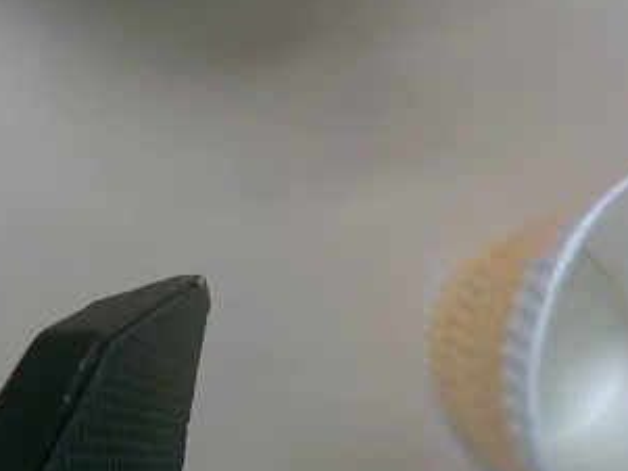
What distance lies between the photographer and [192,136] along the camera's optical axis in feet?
0.632

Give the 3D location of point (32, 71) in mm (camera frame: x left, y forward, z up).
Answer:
(61, 187, 36)

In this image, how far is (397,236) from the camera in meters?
0.201

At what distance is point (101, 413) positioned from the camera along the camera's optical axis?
73mm

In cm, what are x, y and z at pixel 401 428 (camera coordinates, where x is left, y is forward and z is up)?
(-2.1, 19.7, -4.6)

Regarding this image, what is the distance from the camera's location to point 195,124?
0.193 m

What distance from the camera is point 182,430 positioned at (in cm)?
9.5

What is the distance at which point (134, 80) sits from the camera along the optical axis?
0.191 m

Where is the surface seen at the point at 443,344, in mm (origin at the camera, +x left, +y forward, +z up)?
(-31, 195, -26)

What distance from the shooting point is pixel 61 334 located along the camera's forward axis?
3.06 inches

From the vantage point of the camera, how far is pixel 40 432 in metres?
0.066

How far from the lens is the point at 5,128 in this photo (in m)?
0.186
